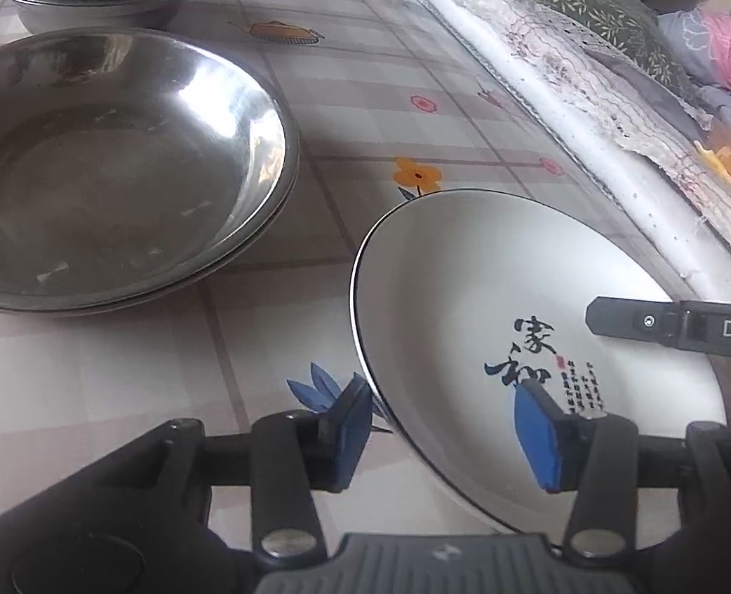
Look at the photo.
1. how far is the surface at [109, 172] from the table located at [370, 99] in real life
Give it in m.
0.194
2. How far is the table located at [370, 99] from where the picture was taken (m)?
0.350
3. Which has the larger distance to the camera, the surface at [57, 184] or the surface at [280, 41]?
surface at [280, 41]
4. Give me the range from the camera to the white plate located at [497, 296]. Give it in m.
0.223
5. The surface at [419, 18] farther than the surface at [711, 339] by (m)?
0.362
